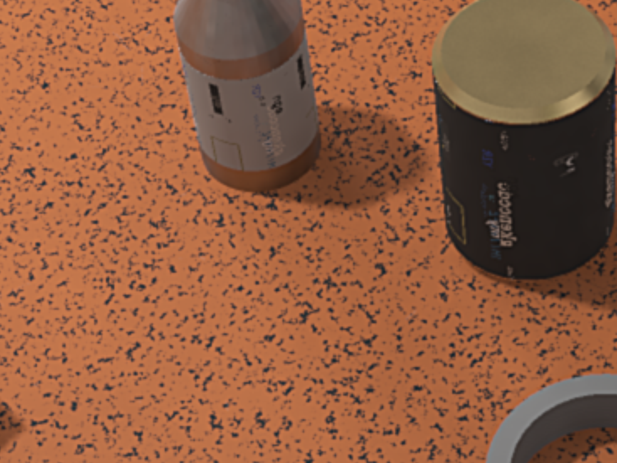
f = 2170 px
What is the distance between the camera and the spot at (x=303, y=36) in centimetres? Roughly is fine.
94 centimeters

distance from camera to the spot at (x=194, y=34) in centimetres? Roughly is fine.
92 centimeters

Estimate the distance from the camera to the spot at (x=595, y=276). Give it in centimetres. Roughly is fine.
93 centimeters

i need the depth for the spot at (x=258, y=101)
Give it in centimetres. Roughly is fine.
94 centimeters

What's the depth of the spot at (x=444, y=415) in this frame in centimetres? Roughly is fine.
90 centimeters

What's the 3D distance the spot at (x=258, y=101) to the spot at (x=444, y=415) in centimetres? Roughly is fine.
16 centimeters

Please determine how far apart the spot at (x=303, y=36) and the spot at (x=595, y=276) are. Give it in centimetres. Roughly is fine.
16 centimeters

